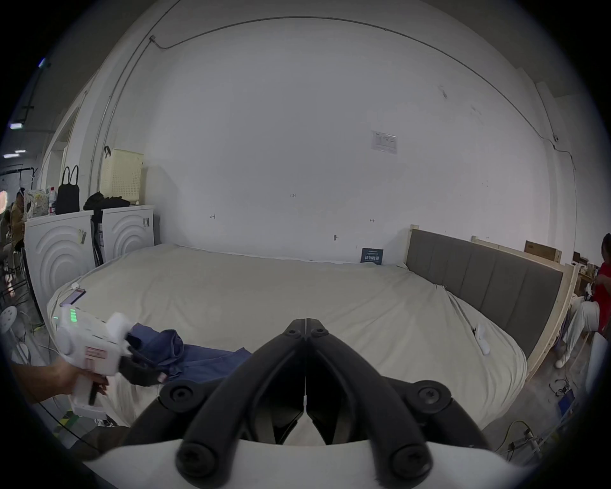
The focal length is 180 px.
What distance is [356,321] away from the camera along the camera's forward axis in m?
0.567

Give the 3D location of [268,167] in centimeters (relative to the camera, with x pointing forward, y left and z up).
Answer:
(125.8, 27.9, 58.1)

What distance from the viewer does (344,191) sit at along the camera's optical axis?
1.280 meters

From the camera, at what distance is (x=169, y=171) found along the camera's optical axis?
1.265m

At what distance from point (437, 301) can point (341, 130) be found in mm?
1299

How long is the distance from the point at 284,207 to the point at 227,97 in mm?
1155

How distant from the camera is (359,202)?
1.292 meters

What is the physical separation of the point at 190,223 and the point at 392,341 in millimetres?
1611

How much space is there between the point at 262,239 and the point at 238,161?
2.135 ft

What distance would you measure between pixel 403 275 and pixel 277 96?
1634 mm

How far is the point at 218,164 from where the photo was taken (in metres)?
1.255

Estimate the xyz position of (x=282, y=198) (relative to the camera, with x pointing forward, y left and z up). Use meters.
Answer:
(1.300, 0.172, 0.339)

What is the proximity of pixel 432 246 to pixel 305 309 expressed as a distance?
87.4cm

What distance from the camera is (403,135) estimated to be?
46.07 inches

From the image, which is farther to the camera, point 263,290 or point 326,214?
point 326,214

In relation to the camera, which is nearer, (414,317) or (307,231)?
(414,317)

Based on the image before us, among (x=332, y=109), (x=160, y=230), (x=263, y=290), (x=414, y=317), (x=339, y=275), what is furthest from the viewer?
(x=160, y=230)

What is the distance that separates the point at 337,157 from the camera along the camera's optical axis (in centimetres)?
123.3

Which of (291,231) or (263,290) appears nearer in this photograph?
(263,290)

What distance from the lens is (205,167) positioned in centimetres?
126.1

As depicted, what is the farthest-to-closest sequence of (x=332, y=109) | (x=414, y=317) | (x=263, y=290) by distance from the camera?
(x=332, y=109), (x=263, y=290), (x=414, y=317)

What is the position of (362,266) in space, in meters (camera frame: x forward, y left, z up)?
(1.210, -0.396, -0.150)

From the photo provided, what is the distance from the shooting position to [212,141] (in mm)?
1218
